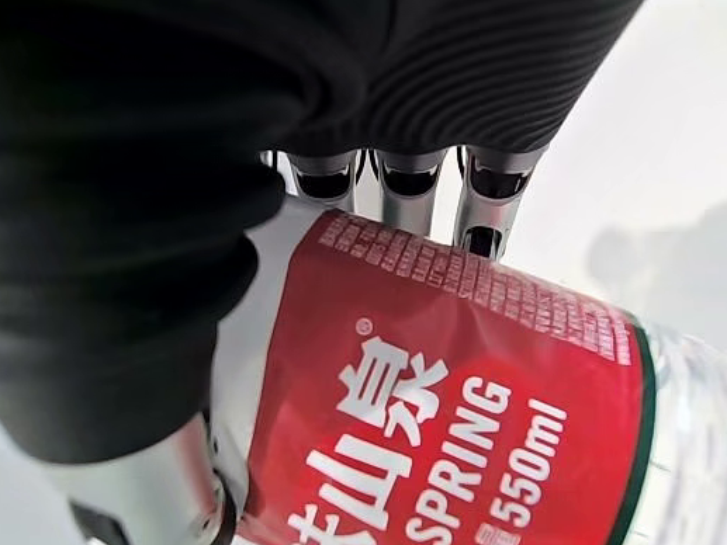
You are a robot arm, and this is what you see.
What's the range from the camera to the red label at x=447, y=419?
3.1 inches
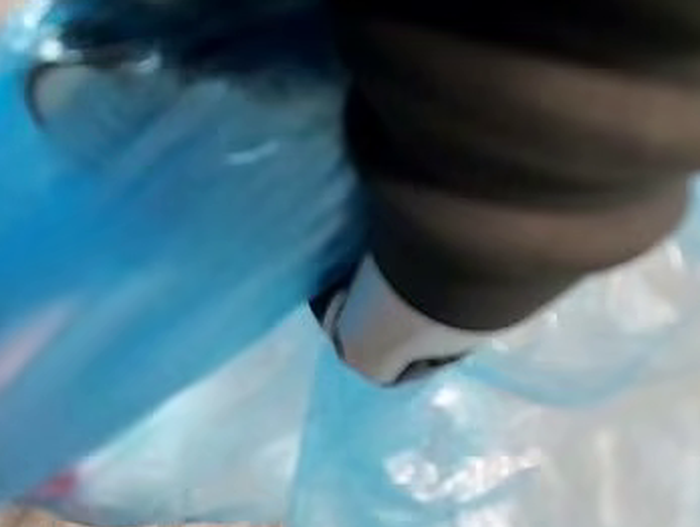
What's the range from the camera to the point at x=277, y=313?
3.7 inches
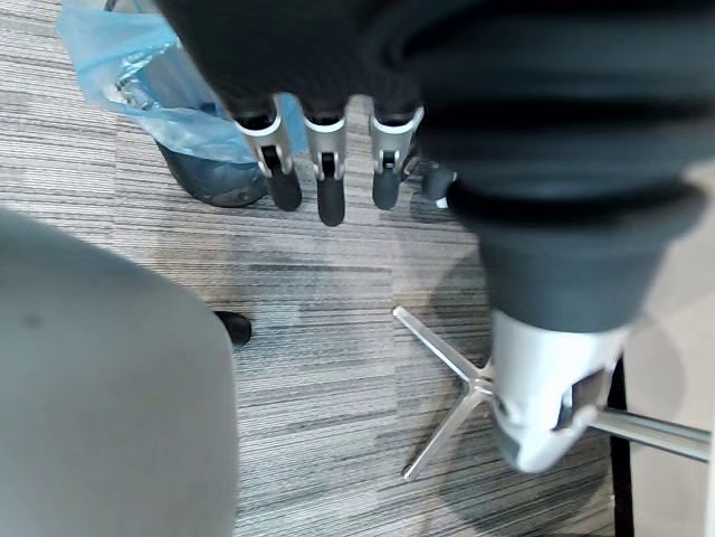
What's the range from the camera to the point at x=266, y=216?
23.1 inches
